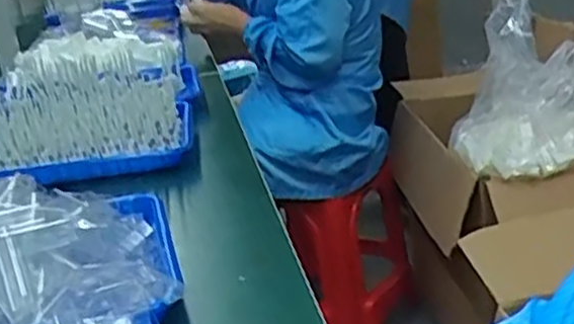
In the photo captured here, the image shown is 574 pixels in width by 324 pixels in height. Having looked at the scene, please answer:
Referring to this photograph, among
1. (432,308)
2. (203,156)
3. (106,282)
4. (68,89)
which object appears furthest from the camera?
(432,308)

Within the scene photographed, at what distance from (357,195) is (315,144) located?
9.37 inches

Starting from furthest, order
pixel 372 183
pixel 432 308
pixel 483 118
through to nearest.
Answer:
pixel 432 308, pixel 372 183, pixel 483 118

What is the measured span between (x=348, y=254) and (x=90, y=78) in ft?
2.73

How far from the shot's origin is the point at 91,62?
1317 millimetres

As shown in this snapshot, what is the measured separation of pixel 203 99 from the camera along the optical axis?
1185 millimetres

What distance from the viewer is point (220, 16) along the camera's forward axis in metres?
1.70

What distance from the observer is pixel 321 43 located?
1.51 metres

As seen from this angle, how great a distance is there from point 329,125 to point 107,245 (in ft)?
3.56

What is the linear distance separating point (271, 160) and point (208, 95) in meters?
0.44

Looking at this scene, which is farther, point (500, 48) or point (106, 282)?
point (500, 48)

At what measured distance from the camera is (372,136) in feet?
5.76

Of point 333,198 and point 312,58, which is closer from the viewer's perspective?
point 312,58

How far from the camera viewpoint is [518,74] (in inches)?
53.13

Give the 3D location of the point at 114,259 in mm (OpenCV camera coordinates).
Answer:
(-131, 74, 596)

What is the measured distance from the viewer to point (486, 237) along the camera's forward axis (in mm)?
1125

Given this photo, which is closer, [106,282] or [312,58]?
[106,282]

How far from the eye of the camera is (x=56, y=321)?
50.2 centimetres

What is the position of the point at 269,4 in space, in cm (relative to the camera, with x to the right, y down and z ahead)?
(-3.3, -30.4, 149.8)

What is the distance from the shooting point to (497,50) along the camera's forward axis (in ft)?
4.40

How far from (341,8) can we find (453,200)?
44.0cm

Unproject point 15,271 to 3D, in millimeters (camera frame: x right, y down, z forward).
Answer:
(-185, 75, 537)

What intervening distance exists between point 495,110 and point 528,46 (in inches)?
7.85
